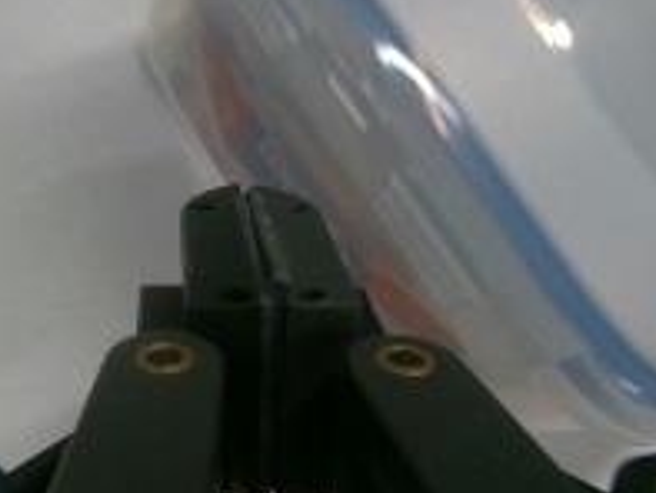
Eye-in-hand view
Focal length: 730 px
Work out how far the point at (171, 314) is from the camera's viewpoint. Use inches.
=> 4 in.
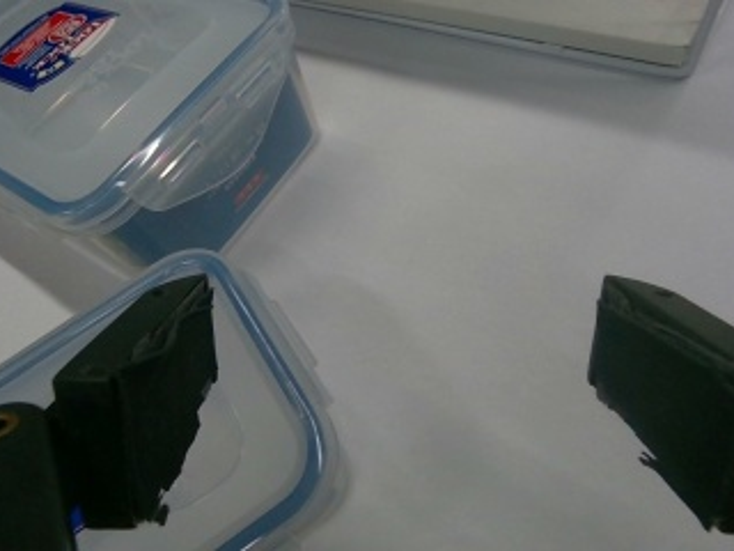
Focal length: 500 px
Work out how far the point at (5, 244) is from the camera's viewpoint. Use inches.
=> 10 in.
